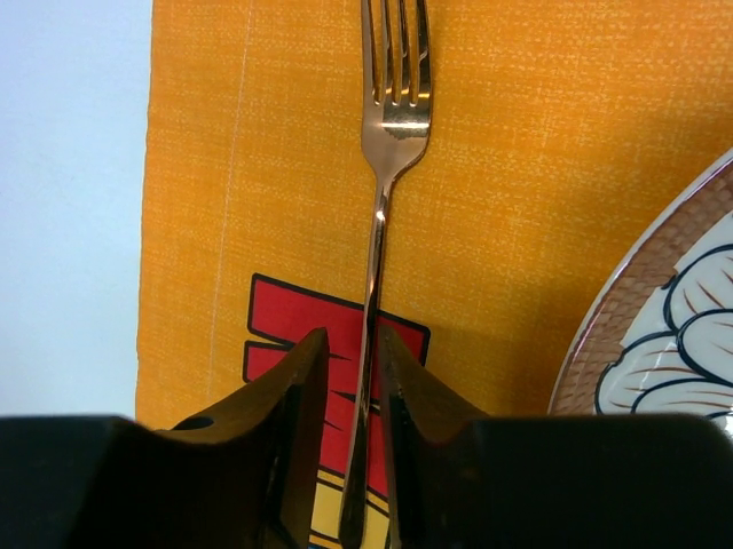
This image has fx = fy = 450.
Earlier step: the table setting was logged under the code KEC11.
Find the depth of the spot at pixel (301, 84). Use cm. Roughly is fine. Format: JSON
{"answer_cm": 16}

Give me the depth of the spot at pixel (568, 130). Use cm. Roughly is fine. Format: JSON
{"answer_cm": 13}

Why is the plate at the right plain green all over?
The plate isn't plain green; it is white with a brown rim and dark-outlined shapes.

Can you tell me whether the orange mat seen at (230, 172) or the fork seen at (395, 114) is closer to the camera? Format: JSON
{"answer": "fork"}

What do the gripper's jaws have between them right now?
The handle of a fork

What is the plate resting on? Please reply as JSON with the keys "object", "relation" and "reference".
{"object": "plate", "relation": "on", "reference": "orange mat"}

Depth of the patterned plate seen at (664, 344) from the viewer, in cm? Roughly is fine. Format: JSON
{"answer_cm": 12}

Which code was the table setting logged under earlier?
The table setting was logged under the code KEC11.

